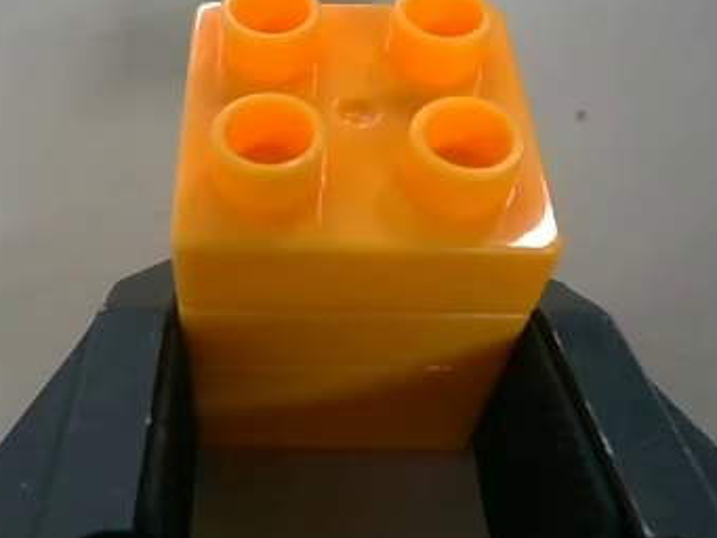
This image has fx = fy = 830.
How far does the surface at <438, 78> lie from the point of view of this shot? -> That's 8 centimetres.
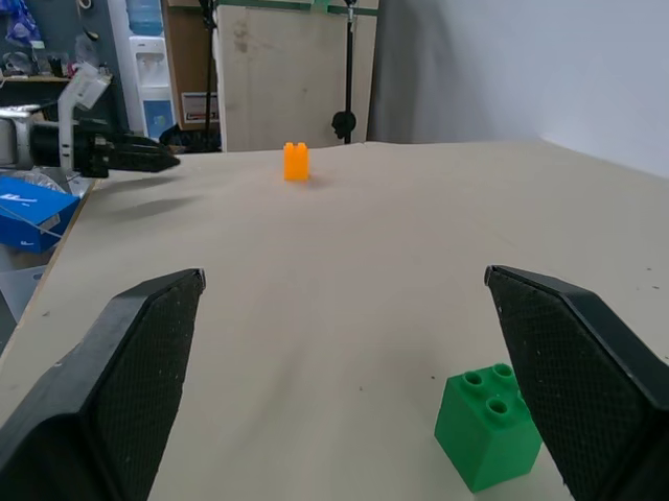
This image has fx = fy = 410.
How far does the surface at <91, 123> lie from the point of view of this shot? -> That's 43 centimetres.
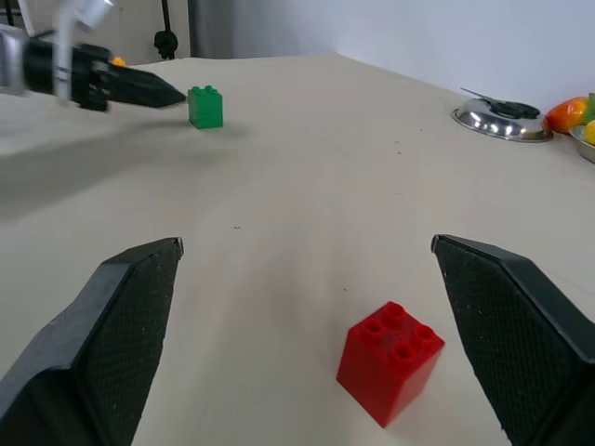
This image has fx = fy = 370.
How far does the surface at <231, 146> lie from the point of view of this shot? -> That's 42 centimetres.
